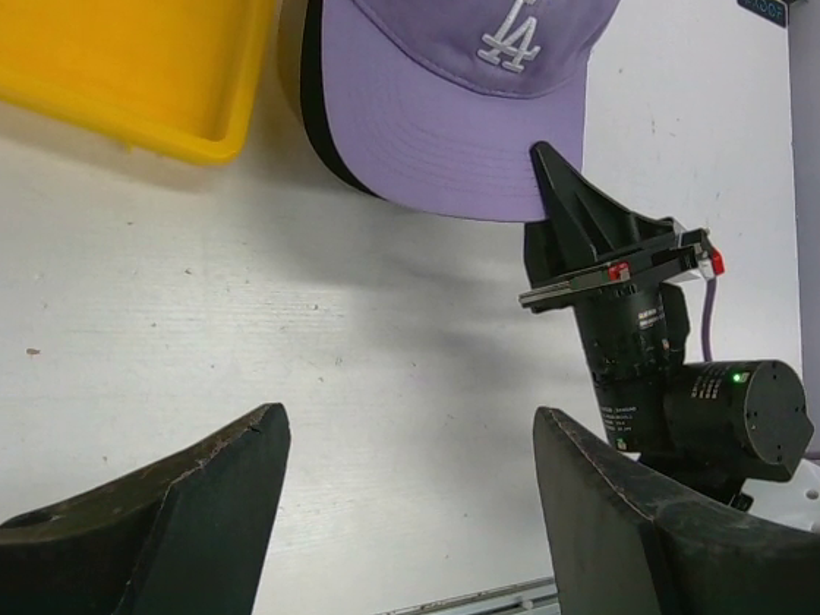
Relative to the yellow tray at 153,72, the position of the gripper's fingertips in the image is lower.
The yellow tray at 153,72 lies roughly 373 mm from the fingertips.
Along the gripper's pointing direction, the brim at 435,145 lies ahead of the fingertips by 216 mm.
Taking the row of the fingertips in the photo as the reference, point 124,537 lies below it.
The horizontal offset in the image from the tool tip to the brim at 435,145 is 7 mm to the right.
